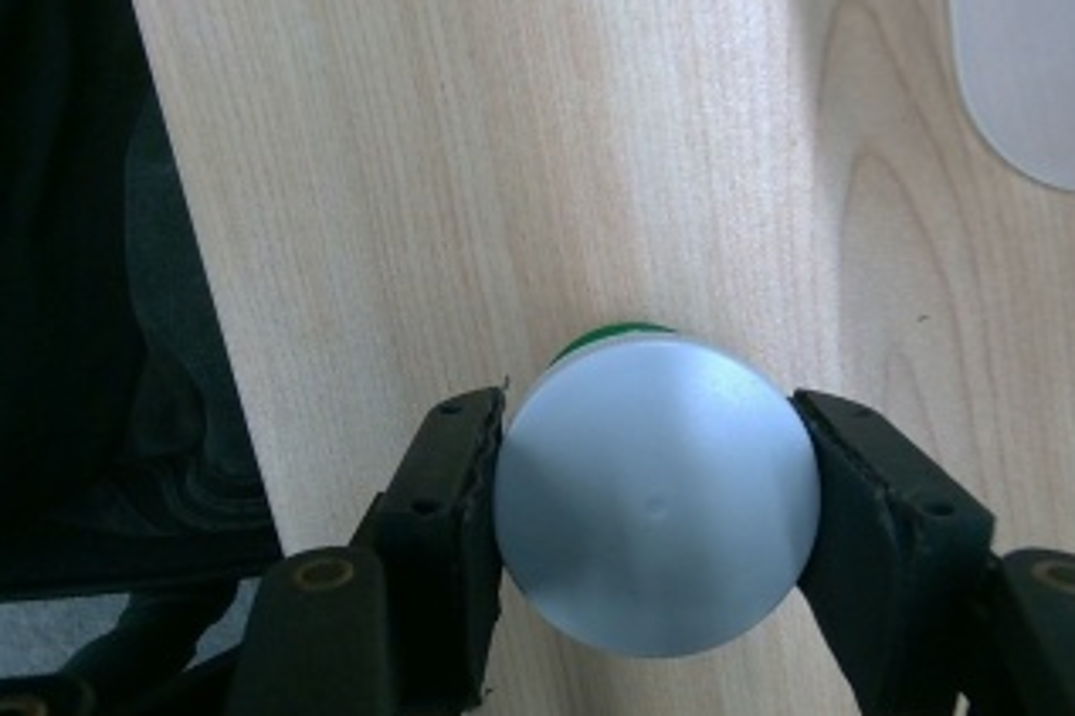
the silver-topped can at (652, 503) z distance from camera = 8.6 cm
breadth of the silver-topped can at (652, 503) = 3.8 cm
